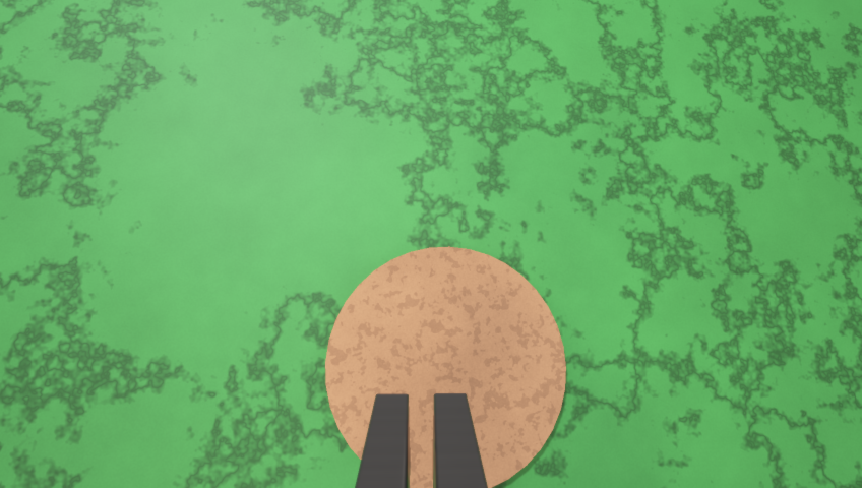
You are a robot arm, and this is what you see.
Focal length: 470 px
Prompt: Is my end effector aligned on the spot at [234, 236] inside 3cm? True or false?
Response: false

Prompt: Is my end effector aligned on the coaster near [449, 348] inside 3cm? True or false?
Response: false

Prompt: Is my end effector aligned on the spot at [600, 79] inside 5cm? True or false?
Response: false

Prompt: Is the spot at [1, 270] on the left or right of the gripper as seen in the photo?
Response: Left, I think.

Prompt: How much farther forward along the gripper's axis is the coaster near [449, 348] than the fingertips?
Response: Approximately 2.9in.

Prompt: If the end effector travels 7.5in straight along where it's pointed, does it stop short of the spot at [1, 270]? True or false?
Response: false

